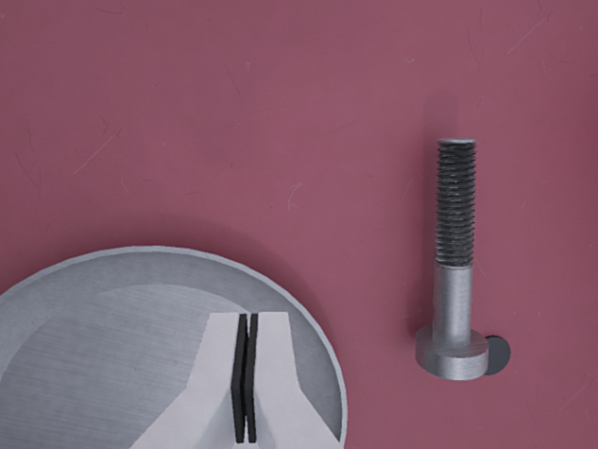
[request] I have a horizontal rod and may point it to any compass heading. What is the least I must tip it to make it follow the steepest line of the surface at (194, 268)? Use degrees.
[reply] 28
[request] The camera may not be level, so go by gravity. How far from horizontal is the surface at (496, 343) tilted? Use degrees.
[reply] 1
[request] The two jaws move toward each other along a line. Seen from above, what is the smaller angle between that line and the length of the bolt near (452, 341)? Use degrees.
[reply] 88
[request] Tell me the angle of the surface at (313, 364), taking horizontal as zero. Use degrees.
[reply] 27
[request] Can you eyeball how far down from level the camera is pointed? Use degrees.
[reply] 73
